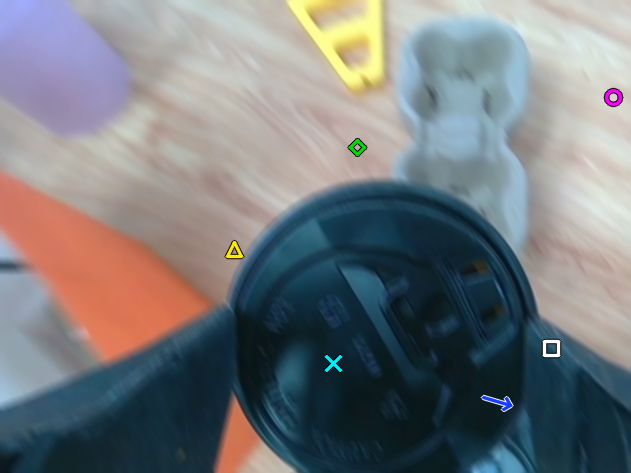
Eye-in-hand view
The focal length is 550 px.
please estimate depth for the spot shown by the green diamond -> roughly 20.5 in
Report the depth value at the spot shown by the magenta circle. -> roughly 18.8 in
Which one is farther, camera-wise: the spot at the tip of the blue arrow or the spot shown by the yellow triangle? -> the spot shown by the yellow triangle
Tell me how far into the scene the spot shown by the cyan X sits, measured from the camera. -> roughly 5.7 in
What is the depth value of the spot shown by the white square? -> roughly 4.2 in
